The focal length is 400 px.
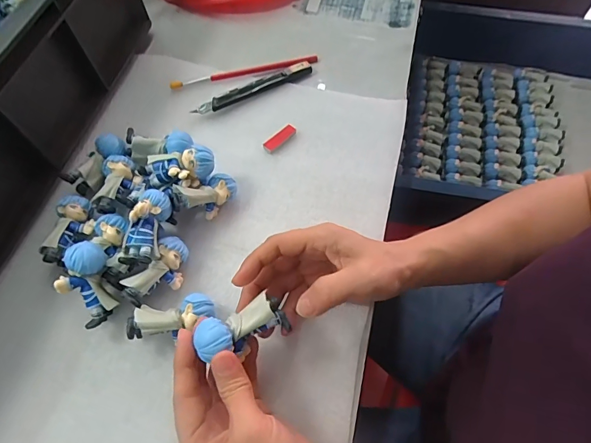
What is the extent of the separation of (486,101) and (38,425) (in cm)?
81.7

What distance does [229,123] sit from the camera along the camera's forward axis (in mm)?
413

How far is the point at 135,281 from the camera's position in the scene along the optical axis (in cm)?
30.7

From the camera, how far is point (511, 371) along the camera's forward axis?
0.784ft

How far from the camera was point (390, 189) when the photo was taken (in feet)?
1.220

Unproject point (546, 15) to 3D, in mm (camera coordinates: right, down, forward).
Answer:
(455, -374, 726)

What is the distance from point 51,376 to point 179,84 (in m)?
0.304

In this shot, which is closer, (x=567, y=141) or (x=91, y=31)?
(x=91, y=31)

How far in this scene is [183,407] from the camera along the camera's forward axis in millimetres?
242

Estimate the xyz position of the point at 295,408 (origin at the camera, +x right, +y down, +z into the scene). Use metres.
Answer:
(0.000, 0.137, 0.293)

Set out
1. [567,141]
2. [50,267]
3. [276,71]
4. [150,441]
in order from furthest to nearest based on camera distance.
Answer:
[567,141] > [276,71] > [50,267] > [150,441]

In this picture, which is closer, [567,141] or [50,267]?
[50,267]

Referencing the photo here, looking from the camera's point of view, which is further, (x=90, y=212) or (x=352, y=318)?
(x=90, y=212)

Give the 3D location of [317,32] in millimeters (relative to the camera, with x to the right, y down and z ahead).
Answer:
(26, -228, 482)

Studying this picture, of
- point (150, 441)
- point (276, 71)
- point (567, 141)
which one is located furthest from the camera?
point (567, 141)

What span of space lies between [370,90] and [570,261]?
271mm

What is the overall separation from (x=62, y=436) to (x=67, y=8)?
34.7 centimetres

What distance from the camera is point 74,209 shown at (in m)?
0.345

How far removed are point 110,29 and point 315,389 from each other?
1.351 feet

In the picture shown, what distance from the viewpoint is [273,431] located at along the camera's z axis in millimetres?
229

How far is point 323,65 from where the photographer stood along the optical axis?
1.515ft

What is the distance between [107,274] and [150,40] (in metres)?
0.319

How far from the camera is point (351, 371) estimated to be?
305 mm
